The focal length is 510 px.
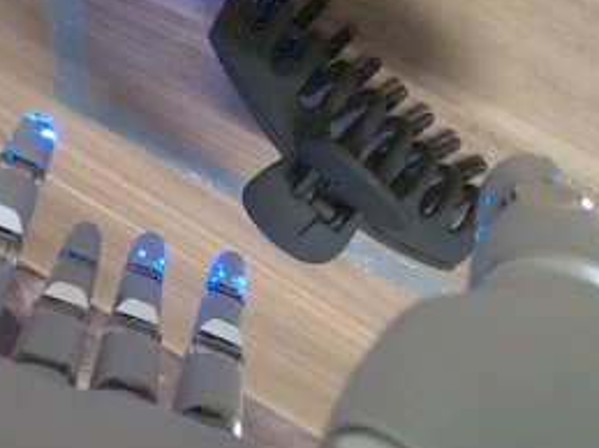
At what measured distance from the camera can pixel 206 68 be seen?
0.674ft

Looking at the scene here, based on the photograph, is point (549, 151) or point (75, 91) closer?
point (549, 151)

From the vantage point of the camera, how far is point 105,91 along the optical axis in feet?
0.770

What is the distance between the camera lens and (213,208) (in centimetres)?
27.2

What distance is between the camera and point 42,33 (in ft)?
0.726

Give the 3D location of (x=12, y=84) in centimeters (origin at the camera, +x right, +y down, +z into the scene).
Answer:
(-15.4, -7.1, 25.4)

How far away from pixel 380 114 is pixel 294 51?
0.031 metres

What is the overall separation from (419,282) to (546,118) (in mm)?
96

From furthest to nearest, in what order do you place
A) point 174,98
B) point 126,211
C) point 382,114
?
1. point 126,211
2. point 174,98
3. point 382,114

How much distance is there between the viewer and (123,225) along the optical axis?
32.0cm

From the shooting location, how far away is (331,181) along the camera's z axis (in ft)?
0.519

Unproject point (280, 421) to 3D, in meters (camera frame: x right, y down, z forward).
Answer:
(-0.019, 0.163, 0.456)

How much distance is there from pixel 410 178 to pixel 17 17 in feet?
0.606

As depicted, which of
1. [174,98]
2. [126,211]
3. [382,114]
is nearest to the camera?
[382,114]

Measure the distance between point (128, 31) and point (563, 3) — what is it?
5.68 inches

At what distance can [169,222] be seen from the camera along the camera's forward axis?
0.298m

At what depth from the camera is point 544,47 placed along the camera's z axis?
16.5cm

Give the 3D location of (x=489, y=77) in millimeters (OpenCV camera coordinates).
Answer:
(53, -39, 175)

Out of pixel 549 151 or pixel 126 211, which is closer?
pixel 549 151

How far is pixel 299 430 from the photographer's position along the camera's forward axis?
18.03 inches

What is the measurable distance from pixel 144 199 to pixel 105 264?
4.36 inches
